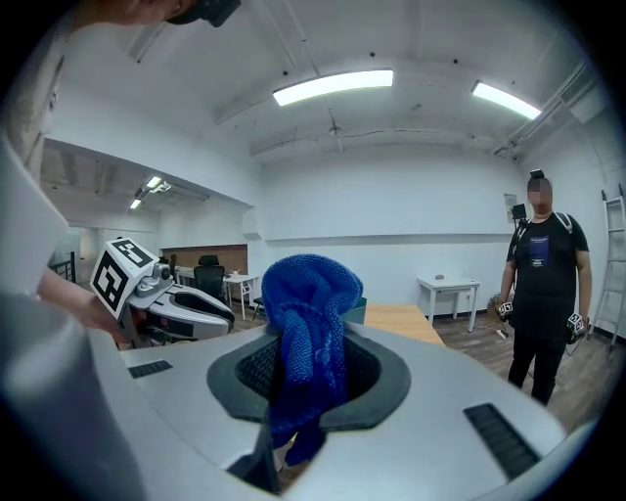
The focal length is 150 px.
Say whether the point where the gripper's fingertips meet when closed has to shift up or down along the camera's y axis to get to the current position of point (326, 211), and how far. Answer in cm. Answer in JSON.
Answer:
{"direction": "up", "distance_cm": 71.6}

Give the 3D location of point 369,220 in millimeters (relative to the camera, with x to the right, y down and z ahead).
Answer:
(974, -474, 2401)

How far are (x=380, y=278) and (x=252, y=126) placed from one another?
3503 mm

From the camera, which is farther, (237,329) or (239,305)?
(239,305)

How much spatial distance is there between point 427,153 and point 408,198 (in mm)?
1038

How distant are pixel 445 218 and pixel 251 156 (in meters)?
3.80

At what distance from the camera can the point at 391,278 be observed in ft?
7.75

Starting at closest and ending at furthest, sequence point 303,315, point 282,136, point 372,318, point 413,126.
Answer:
point 303,315 → point 372,318 → point 413,126 → point 282,136

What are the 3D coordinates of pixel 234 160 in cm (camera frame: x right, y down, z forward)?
(-136.9, -155.2, 223.4)

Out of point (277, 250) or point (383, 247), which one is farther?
point (277, 250)

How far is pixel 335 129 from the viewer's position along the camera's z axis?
1797 mm

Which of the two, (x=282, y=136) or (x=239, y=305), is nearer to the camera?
(x=282, y=136)

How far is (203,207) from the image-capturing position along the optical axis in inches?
145.14

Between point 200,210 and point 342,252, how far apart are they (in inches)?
165.50

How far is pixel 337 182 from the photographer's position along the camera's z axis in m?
2.55

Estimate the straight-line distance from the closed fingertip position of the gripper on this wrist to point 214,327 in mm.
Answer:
137

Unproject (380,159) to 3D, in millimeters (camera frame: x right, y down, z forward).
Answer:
(1250, -1601, 2310)

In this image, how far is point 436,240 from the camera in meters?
2.11

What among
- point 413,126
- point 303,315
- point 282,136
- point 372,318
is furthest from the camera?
point 282,136

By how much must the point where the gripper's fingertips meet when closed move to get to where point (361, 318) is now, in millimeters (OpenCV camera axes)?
(203, 222, 431)

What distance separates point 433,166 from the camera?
2.01 meters

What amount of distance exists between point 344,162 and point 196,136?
2.48m

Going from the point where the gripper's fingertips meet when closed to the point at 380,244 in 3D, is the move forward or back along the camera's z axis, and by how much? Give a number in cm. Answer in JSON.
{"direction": "forward", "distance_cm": 231.3}

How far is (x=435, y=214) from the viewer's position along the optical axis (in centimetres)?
204.7

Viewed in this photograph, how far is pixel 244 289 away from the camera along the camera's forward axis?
2703mm

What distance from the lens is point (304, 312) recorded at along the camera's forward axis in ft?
0.29

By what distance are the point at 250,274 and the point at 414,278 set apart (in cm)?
320.1
